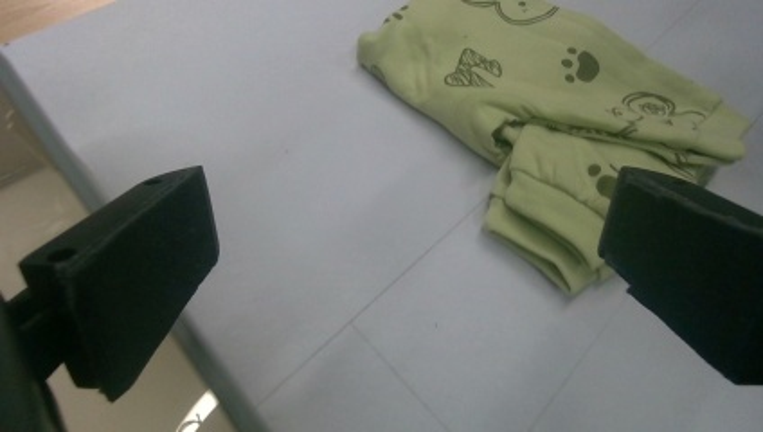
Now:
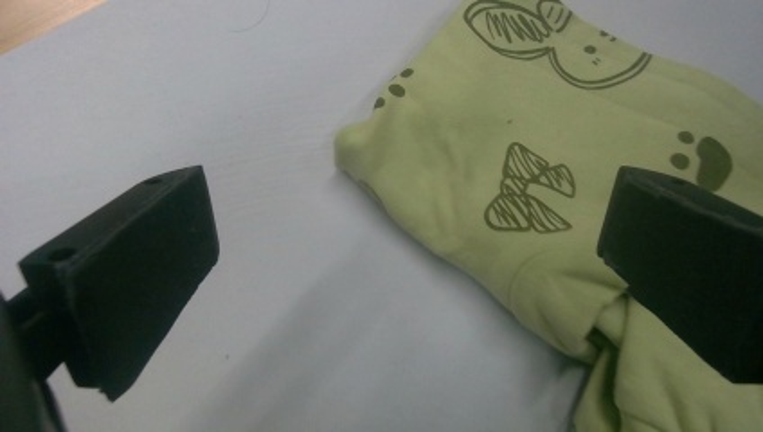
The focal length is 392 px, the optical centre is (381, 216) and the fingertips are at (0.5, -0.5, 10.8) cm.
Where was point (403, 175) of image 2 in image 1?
[398, 61]
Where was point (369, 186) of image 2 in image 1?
[378, 67]
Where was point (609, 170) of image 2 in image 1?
[523, 65]
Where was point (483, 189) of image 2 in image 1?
[445, 69]
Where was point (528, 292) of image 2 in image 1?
[465, 116]
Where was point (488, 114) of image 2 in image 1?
[453, 32]
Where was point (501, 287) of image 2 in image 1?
[451, 119]
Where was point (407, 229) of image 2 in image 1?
[398, 93]
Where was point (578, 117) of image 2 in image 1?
[508, 38]
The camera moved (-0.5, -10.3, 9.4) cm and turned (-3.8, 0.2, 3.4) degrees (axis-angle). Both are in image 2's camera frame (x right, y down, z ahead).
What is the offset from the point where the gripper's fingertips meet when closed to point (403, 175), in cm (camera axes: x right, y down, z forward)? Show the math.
Same point in image 1: (398, 61)
Lens distortion: small
Without the rotation = (398, 61) rotated by (3.8, -0.2, -3.4) degrees = (387, 29)
Parallax in y = 29 - 175 = -146 px
Pixels from centre = 29 - 216 = -187 px
Depth = (focal length * move down - pixels from centre * move ahead) / parallax = (392 * (-10.3) - (-187) * 9.4) / (-146) = (-4037.6 - (-1757.8)) / (-146) = -2279.8 / (-146) = 15.6 cm
Right of the camera = (x - centre x) * depth / focal length = (403 - 381) * 15.6 / 392 = 0.9 cm
Down from the camera = (y - centre y) * depth / focal length = (175 - 216) * 15.6 / 392 = -1.6 cm
From the fingertips = (right, down, depth) - fingertips = (0.9, -1.6, 15.6) - (0.5, -0.5, 10.8) = (0.4, -1.1, 4.8) cm
Between the fingers? no
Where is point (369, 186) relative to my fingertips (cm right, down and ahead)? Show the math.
Same point in image 1: (378, 67)
Lens distortion: small
Without the rotation = (378, 67) rotated by (3.8, -0.2, -3.4) degrees = (367, 37)
Parallax in y = 37 - 186 = -149 px
Pixels from centre = 37 - 216 = -179 px
Depth = (focal length * move down - pixels from centre * move ahead) / parallax = (392 * (-10.3) - (-179) * 9.4) / (-149) = (-4037.6 - (-1682.6)) / (-149) = -2355 / (-149) = 15.8 cm
Right of the camera = (x - centre x) * depth / focal length = (369 - 381) * 15.8 / 392 = -0.5 cm
Down from the camera = (y - centre y) * depth / focal length = (186 - 216) * 15.8 / 392 = -1.2 cm
From the fingertips = (right, down, depth) - fingertips = (-0.5, -1.2, 15.8) - (0.5, -0.5, 10.8) = (-1.0, -0.7, 5.0) cm
Between the fingers? no
